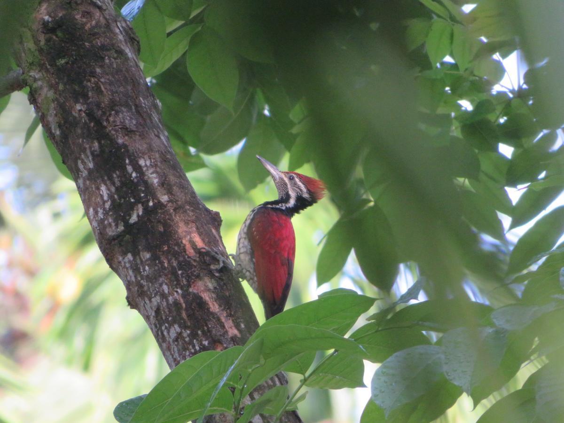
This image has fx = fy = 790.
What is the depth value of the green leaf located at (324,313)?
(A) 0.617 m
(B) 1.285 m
B
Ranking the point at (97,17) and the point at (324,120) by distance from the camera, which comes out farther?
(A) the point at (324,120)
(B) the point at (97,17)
B
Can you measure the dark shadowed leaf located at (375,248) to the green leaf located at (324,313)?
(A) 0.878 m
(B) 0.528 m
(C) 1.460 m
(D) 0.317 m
D
